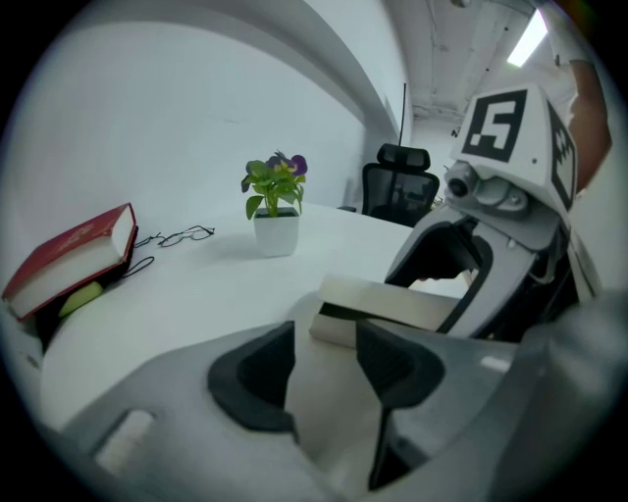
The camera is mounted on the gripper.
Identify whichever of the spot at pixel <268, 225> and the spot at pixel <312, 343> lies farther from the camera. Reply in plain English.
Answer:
The spot at pixel <268, 225> is deeper.
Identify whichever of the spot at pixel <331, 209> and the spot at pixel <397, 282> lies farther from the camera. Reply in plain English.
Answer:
The spot at pixel <331, 209> is deeper.
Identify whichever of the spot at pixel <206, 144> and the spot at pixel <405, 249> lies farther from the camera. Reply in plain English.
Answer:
The spot at pixel <206, 144> is deeper.
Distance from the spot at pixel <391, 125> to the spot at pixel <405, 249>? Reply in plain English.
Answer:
It comes to 1.752 meters.
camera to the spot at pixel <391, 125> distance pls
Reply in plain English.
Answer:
1.142 meters or so.
